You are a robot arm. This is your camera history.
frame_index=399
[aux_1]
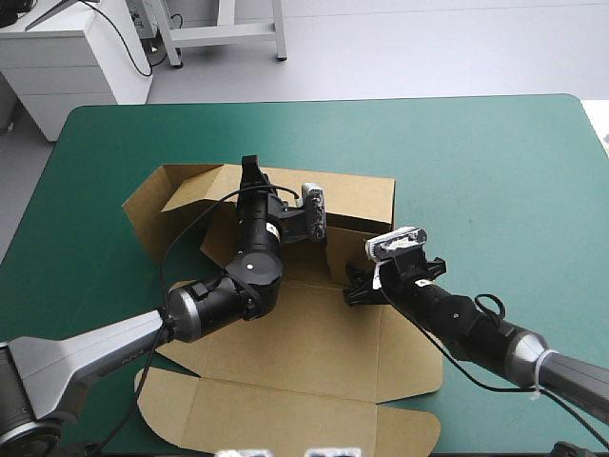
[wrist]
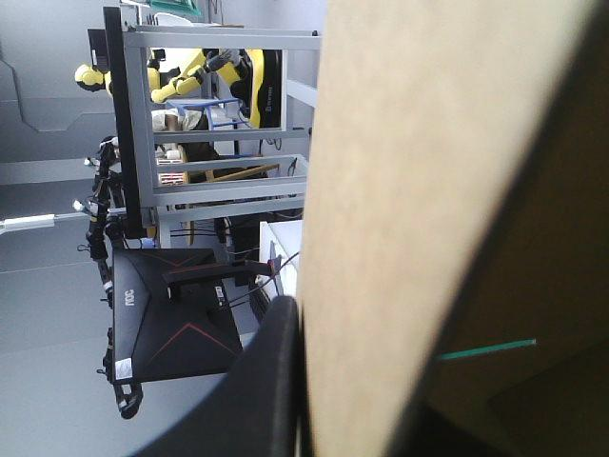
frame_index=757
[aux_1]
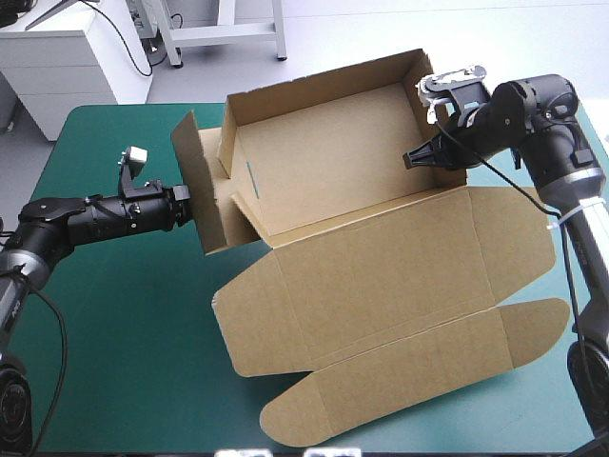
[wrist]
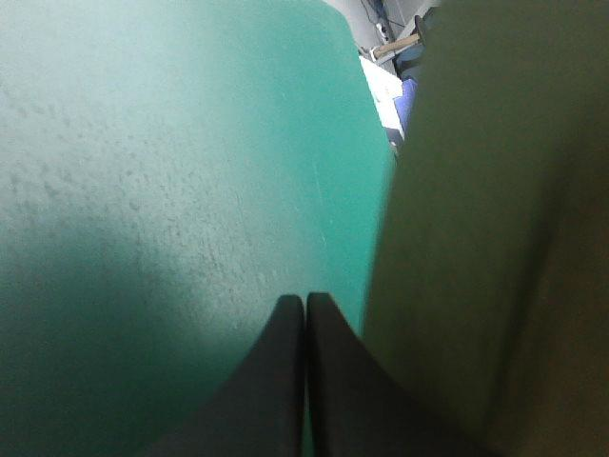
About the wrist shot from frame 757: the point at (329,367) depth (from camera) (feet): 0.3
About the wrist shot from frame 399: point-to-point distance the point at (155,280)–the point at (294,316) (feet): 5.2
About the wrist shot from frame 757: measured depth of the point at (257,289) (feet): 1.4
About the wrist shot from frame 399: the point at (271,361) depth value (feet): 0.3
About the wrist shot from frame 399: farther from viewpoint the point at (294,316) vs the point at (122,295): point at (122,295)
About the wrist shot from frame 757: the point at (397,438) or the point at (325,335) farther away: point at (325,335)
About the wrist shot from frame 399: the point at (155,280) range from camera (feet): 5.2
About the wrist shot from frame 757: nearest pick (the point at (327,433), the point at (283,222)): point at (327,433)
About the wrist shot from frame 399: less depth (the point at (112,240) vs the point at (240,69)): point at (112,240)
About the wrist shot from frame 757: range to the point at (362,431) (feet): 0.2
